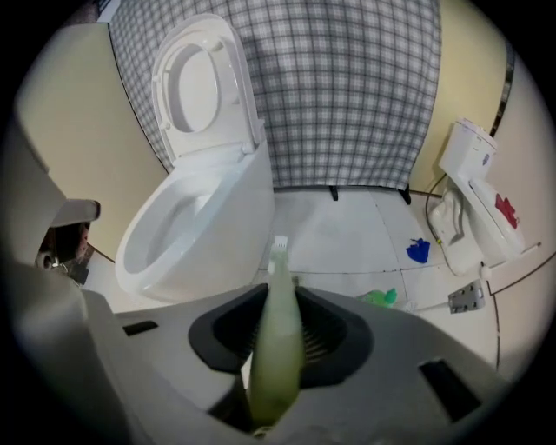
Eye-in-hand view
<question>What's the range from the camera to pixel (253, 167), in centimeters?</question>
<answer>38.4 cm</answer>
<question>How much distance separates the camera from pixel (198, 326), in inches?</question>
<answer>1.7 in</answer>
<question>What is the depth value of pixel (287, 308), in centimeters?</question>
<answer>8.7 cm</answer>
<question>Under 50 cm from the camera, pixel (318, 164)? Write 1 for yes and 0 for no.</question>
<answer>0</answer>
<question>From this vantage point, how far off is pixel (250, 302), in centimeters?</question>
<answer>7.9 cm</answer>
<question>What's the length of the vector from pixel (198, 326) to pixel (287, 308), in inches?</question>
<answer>2.5 in</answer>
